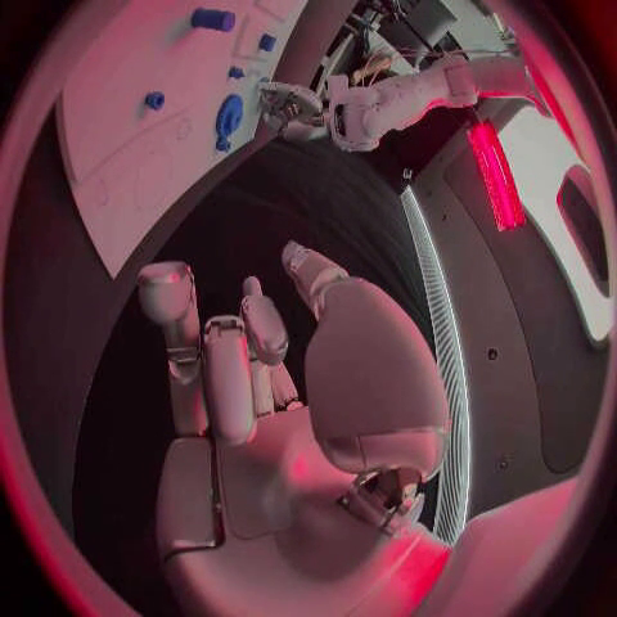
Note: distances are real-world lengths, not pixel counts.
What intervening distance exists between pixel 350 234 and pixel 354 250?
4.23 inches

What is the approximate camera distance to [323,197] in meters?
1.13

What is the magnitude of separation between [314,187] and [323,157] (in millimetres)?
547

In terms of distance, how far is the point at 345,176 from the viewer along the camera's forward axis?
1474 millimetres

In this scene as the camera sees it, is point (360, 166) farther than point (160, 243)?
Yes

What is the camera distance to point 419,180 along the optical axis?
7.248ft

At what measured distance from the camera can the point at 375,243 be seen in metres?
1.30

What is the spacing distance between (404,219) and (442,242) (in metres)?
0.69

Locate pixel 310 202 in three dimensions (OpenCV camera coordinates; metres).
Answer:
(0.042, -0.537, 1.025)

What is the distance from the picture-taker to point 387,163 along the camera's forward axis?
231.3cm

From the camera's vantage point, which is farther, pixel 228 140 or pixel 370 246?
pixel 370 246

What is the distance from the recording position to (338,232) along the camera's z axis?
3.516ft

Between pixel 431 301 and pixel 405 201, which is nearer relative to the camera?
pixel 431 301

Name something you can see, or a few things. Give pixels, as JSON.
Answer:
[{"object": "board", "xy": [143, 143]}]

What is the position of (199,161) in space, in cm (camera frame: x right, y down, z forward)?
(-16.6, -18.8, 21.0)

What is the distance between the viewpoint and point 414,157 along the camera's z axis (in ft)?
6.88

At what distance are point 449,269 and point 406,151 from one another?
1849mm

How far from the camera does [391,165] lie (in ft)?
7.59
